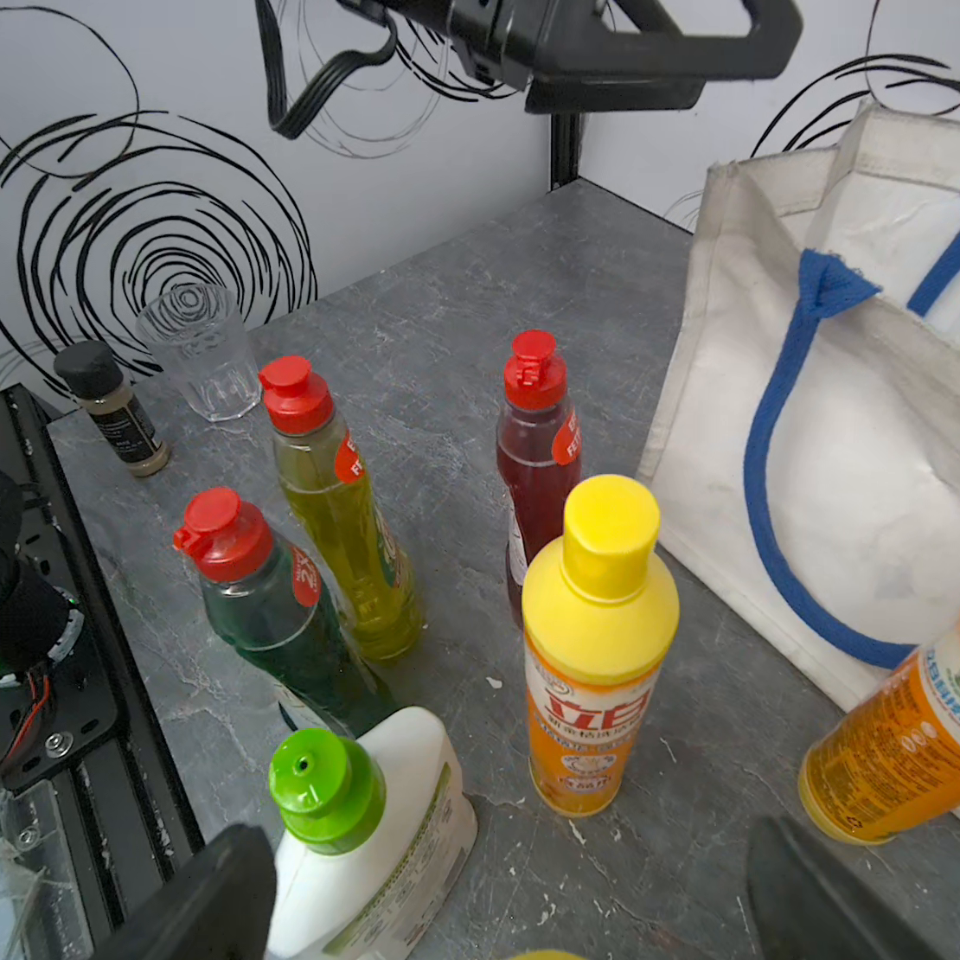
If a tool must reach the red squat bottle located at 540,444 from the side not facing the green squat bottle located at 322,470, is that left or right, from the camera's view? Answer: right
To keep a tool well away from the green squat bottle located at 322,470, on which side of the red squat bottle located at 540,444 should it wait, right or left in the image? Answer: right
